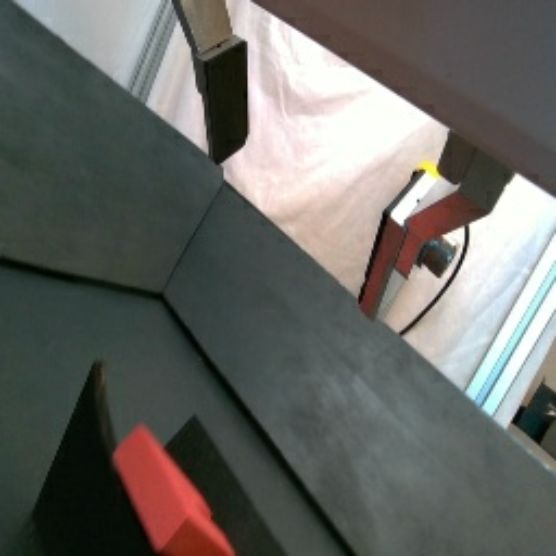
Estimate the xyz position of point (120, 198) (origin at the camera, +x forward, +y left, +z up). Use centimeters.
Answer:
(43.0, 19.2, 7.8)

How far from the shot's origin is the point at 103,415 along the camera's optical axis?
0.165 m

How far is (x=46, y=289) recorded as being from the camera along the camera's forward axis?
33.4 centimetres

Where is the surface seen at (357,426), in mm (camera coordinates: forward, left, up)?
(374, -95, -121)

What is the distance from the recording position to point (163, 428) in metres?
0.293

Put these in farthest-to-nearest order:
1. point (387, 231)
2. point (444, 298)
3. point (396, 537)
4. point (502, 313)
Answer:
1. point (444, 298)
2. point (502, 313)
3. point (396, 537)
4. point (387, 231)

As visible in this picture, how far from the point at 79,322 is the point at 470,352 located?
500 millimetres

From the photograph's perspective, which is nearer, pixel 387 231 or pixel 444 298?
pixel 387 231

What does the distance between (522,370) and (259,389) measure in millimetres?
345

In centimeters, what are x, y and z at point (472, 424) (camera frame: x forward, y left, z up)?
(37.8, -22.5, -12.2)

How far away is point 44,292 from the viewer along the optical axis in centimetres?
32.9

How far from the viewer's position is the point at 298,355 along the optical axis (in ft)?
1.389

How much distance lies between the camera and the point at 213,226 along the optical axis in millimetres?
553

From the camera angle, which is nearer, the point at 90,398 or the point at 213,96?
the point at 213,96

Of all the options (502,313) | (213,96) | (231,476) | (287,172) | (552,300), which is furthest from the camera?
(287,172)

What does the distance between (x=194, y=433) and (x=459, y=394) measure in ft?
1.035

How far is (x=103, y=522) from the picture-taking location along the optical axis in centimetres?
15.3

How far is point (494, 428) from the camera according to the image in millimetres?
376

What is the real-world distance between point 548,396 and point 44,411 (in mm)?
3748

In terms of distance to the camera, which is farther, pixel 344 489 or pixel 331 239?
pixel 331 239

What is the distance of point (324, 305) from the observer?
1.537 ft

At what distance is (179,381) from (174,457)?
0.384 feet

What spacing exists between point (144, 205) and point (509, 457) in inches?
19.31
